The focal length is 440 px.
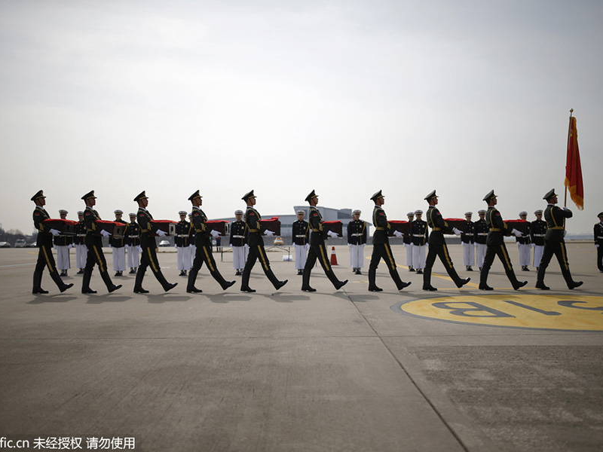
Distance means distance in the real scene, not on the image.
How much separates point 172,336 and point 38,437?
8.62 ft

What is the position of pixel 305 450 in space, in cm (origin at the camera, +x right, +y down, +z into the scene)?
(2, 121, 234)

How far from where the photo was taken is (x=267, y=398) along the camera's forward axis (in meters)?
3.12

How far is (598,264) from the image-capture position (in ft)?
45.3

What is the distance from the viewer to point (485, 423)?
2.62m

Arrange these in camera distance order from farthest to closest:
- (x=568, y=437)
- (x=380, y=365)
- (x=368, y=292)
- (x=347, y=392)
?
1. (x=368, y=292)
2. (x=380, y=365)
3. (x=347, y=392)
4. (x=568, y=437)

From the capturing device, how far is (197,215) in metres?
9.72

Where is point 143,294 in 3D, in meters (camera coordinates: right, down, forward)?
(-3.40, 1.48, 9.46)

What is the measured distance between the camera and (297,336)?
5.10 m

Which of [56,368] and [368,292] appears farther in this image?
[368,292]

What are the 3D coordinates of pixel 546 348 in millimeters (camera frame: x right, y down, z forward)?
(2451, 1229, 4345)

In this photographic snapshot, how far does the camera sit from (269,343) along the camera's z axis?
4.75 meters

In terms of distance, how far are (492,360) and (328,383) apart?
63.6 inches

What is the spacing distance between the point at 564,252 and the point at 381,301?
175 inches

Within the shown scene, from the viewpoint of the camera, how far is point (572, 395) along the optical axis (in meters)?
3.05

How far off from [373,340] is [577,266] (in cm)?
1520

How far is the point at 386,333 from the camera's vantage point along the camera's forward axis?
518 cm

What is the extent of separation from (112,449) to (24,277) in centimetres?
1345

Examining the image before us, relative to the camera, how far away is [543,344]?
14.7 feet

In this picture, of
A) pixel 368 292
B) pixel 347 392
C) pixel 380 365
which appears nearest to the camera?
pixel 347 392

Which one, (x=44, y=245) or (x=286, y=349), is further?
(x=44, y=245)

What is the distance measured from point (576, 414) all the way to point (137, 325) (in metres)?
5.03

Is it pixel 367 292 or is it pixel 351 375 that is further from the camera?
pixel 367 292
